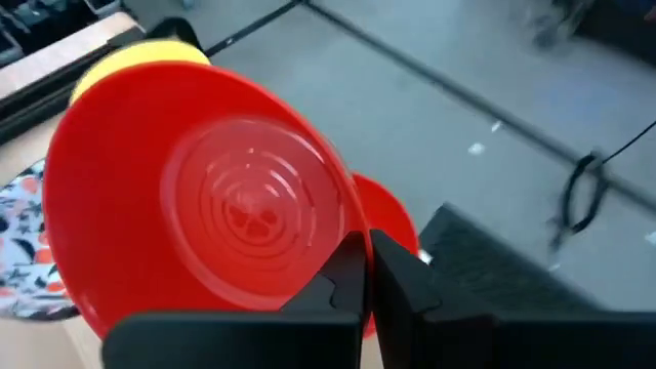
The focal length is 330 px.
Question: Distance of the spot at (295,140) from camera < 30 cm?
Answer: yes

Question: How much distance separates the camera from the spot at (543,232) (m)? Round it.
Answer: 1.27 m

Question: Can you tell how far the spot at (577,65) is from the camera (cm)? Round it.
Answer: 172 cm

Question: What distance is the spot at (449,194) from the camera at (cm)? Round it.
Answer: 137 cm

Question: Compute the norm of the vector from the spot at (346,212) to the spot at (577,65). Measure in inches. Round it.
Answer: 85 in

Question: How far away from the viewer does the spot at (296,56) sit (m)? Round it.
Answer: 1.83 m

